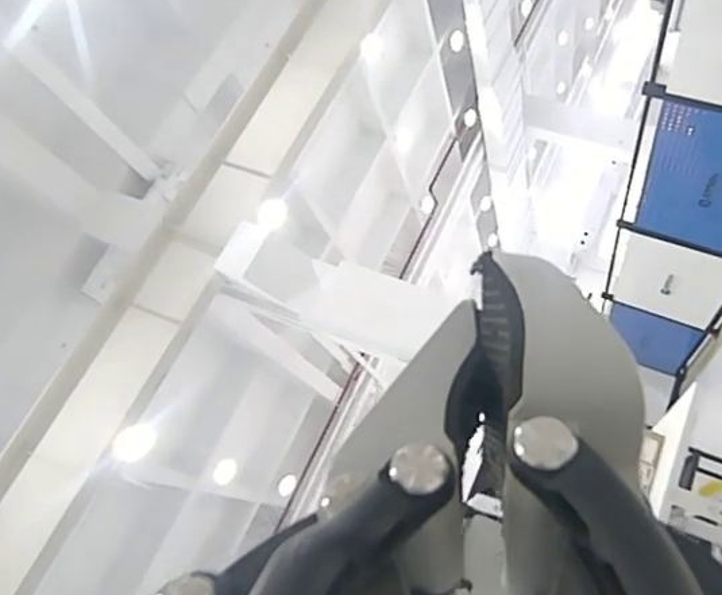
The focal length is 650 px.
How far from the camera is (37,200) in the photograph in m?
6.551

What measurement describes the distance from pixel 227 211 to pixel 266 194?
0.455 m

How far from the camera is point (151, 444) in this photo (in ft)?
23.579

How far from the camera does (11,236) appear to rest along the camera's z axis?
646.6cm

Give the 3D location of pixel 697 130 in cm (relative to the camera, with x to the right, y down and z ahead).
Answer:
(179.0, -88.0, 291.2)

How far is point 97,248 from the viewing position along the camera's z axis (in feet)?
23.113

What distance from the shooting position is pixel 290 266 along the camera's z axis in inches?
266.82

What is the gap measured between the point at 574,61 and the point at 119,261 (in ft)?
22.145

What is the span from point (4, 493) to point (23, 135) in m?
3.381

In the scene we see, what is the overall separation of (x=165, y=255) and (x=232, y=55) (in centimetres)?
252.5

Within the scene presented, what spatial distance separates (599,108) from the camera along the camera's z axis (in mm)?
8356

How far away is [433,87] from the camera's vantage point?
9023 millimetres

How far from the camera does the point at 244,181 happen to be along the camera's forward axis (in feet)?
23.296

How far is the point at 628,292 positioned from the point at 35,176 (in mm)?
5542

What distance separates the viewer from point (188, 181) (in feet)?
23.402

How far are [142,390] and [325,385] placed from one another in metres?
2.558

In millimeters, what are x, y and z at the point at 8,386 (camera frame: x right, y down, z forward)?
(-3284, 897, 6743)

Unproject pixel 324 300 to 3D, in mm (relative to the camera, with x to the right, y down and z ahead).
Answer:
(-250, 49, 6523)
